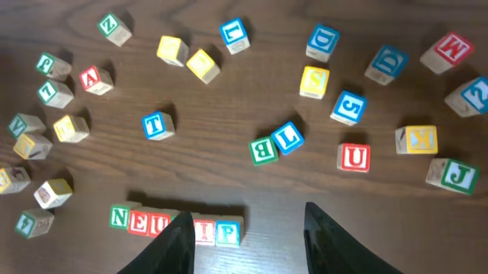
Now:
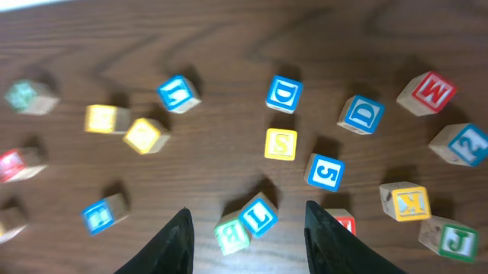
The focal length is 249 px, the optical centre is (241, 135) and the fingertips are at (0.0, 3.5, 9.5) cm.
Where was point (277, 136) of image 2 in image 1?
[312, 73]
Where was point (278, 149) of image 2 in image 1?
[312, 83]
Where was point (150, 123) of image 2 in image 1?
[208, 55]
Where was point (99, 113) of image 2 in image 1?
[168, 42]
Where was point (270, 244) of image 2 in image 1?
[294, 170]
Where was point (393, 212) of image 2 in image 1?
[404, 147]
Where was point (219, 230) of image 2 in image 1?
[252, 146]
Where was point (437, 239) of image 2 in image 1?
[441, 172]
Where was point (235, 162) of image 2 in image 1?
[272, 98]
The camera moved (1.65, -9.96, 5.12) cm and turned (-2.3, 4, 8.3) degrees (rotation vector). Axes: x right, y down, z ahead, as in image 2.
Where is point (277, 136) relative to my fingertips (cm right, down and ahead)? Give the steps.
In image 1: (312, 73)
Lens distortion: small
Without the rotation = (312, 73) rotated by (2.3, -4, -8.3) degrees = (284, 55)
Parallax in y = 55 − 136 = -81 px
Pixels from centre = 55 − 135 = -80 px
Depth = (focal length × move down − pixels from centre × move ahead) / parallax = (249 × (-9.96) − (-80) × 5.12) / (-81) = (-2480.04 − (-409.6)) / (-81) = -2070.44 / (-81) = 25.6 cm
Right of the camera = (x − centre x) × depth / focal length = (277 − 241) × 25.6 / 249 = 3.7 cm
Down from the camera = (y − centre y) × depth / focal length = (136 − 135) × 25.6 / 249 = 0.1 cm
From the fingertips = (right, down, depth) − fingertips = (3.7, 0.1, 25.6) − (0.0, 3.5, 9.5) = (3.7, -3.4, 16.1) cm
Would the fingertips close on that exact spot? no
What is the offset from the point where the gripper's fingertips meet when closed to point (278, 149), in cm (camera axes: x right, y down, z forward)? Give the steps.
In image 1: (312, 83)
Lens distortion: small
Without the rotation = (312, 83) rotated by (2.3, -4, -8.3) degrees = (285, 65)
Parallax in y = 65 − 149 = -84 px
Pixels from centre = 65 − 135 = -70 px
Depth = (focal length × move down − pixels from centre × move ahead) / parallax = (249 × (-9.96) − (-70) × 5.12) / (-84) = (-2480.04 − (-358.4)) / (-84) = -2121.64 / (-84) = 25.3 cm
Right of the camera = (x − centre x) × depth / focal length = (278 − 241) × 25.3 / 249 = 3.8 cm
Down from the camera = (y − centre y) × depth / focal length = (149 − 135) × 25.3 / 249 = 1.4 cm
From the fingertips = (right, down, depth) − fingertips = (3.8, 1.4, 25.3) − (0.0, 3.5, 9.5) = (3.8, -2.1, 15.8) cm
Would the fingertips close on that exact spot? no
